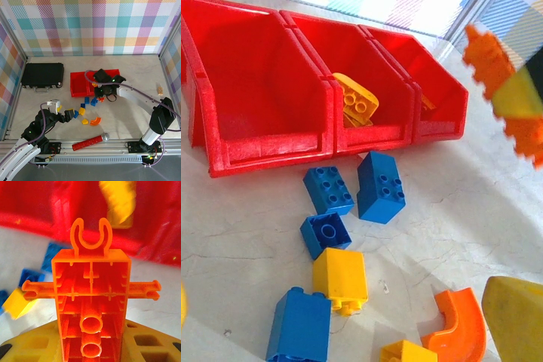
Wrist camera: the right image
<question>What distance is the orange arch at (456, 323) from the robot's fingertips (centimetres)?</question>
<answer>approx. 20.7 centimetres</answer>
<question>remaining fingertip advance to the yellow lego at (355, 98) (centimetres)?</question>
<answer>approx. 28.2 centimetres</answer>
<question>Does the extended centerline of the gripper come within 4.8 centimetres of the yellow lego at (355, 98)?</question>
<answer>yes</answer>
